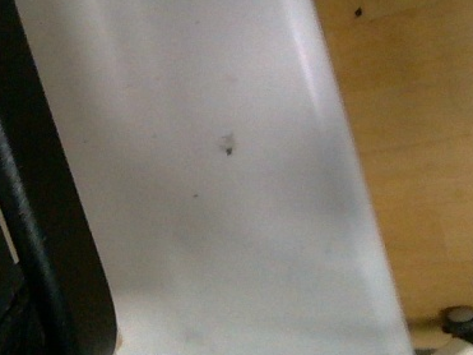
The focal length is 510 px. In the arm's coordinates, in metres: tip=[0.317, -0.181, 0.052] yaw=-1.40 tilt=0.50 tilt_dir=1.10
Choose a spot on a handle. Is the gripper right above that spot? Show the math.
Handle: pixel (47, 323)
Going straight down, the gripper lands at: (415, 35)
Gap right in the image ≈ -0.025 m
Gap up in the image ≈ -0.008 m
Image right, in the arm's axes = (cos(yaw), sin(yaw)) = (cos(-1.40), sin(-1.40)) = (0.170, -0.985)
Image up, in the arm's axes = (-sin(yaw), cos(yaw)) = (0.985, 0.170)
Move = gap right × image right + gap up × image up = -0.025 × (0.170, -0.985) + (-0.008) × (0.985, 0.170) = (-0.012, 0.023) m
New position = tip + move = (0.317, -0.181) + (-0.012, 0.023) = (0.305, -0.158) m
Distance to move = √((-0.012)² + 0.023²) = 0.026 m
Lined up (within 0.02 m)? 0.026 ≥ 0.02, so no
